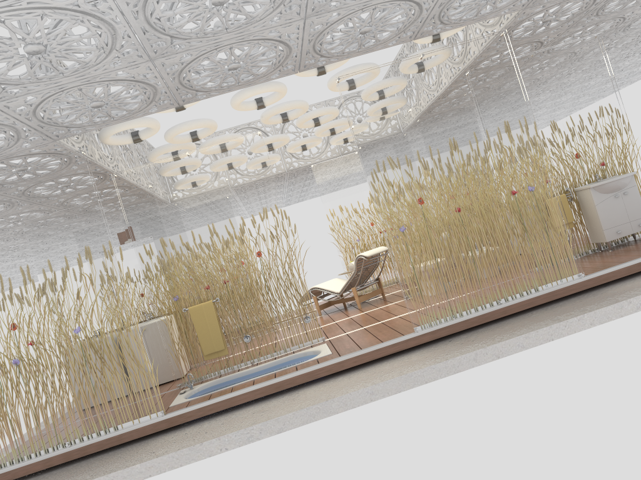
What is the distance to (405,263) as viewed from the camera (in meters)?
5.39

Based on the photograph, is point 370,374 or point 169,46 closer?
point 169,46

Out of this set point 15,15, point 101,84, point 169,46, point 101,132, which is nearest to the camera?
point 15,15

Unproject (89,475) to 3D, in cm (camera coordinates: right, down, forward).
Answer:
(-190, 195, 457)

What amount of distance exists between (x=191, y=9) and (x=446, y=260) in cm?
323

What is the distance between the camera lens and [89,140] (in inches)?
256

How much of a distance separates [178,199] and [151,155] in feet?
5.73

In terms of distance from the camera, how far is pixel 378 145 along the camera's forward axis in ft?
17.8

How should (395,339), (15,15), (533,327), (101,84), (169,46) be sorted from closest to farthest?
(15,15) < (169,46) < (101,84) < (533,327) < (395,339)

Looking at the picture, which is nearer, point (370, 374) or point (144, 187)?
point (370, 374)

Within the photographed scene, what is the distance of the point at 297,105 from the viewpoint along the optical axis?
299 inches

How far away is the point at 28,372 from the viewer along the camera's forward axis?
507cm

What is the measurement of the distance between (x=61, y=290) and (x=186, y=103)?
2.11m

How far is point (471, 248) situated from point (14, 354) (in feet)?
14.4

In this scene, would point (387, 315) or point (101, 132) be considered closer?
point (101, 132)

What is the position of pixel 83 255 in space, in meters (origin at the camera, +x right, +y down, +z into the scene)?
(-2.20, 0.15, 5.15)

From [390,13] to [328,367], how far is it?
11.7 ft

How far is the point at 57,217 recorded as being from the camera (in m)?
5.15

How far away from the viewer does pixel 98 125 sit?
5.24 m

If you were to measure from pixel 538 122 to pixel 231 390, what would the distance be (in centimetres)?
483

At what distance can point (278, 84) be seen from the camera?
21.5 ft

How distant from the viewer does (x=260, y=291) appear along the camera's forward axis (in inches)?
256

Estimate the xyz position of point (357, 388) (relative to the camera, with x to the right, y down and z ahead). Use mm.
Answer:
(310, 1258, 4696)
